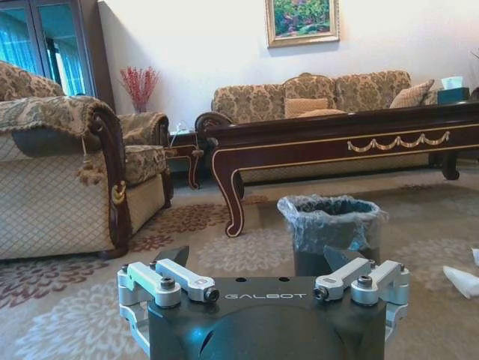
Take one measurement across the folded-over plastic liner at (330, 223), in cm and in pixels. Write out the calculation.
Real span ~ 21.4 cm
Opposite edges: (289, 225), (382, 222)
Apparent span = sqrt((382 - 289)**2 + (225 - 222)**2) = 93 px
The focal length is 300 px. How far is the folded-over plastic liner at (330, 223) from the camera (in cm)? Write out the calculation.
Depth = focal length * real span / apparent span = 300 * 21.4 / 93 = 69.0 cm
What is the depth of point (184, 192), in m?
2.631
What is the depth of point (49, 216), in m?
1.194
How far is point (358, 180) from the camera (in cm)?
240.1
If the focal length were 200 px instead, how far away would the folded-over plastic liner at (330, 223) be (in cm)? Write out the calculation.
Depth = focal length * real span / apparent span = 200 * 21.4 / 93 = 46.0 cm
